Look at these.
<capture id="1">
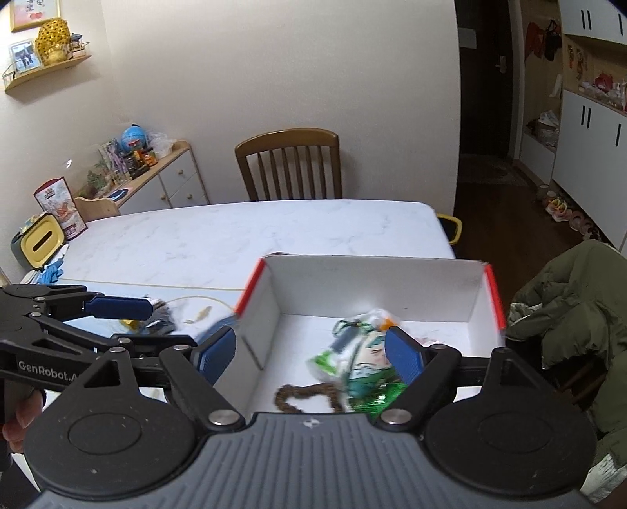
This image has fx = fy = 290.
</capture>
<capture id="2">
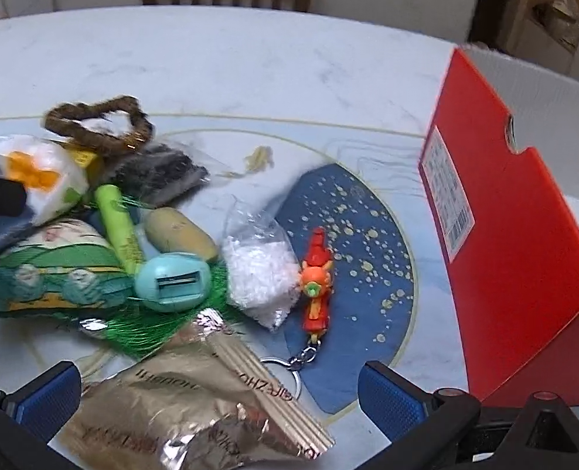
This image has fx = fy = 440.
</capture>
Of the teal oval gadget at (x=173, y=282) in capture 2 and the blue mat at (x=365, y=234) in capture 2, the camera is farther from the blue mat.
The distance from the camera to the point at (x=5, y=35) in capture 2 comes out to 480 mm.
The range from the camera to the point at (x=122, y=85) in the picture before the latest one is 1093 mm.
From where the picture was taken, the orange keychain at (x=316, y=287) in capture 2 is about 212 mm away.
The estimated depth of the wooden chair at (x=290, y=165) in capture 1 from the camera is 1257 mm.
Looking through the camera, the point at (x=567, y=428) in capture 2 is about 71 mm away.
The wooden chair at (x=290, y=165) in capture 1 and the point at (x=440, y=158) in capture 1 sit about 688 mm from each other.
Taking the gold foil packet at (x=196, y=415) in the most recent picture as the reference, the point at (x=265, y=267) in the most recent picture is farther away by 69 mm.
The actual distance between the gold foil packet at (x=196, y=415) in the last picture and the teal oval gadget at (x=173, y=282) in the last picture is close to 83 mm.
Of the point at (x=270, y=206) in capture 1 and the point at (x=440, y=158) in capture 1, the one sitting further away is the point at (x=440, y=158) in capture 1.
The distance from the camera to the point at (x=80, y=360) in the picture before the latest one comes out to 88 mm.
